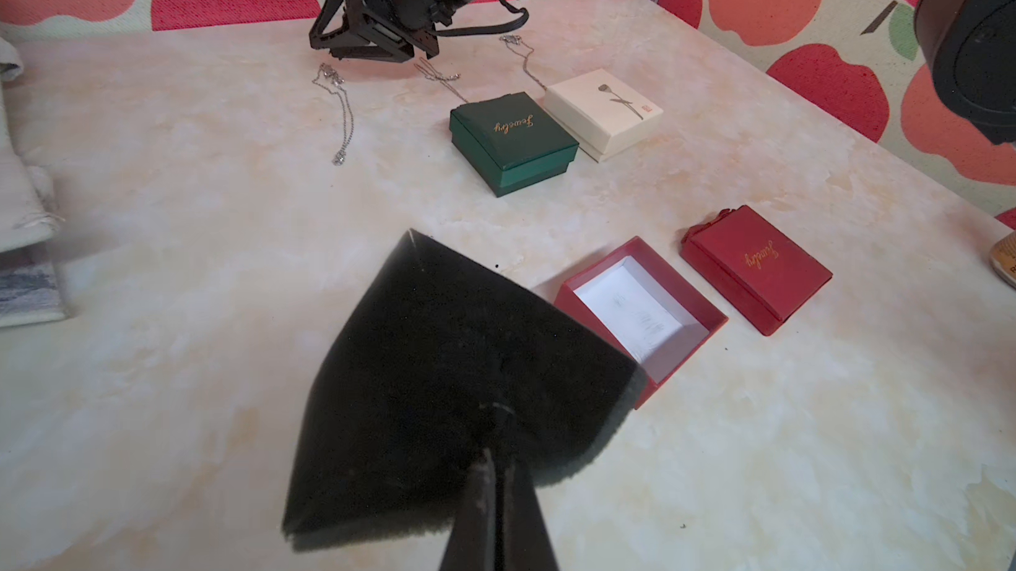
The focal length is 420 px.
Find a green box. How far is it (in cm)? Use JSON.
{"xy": [508, 137], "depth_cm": 35.7}
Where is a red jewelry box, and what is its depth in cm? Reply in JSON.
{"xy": [756, 266], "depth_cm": 32.6}
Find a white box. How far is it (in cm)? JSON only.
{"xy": [599, 109], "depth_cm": 40.9}
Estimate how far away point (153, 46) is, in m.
0.417
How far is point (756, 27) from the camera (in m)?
0.685
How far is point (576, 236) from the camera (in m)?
0.345
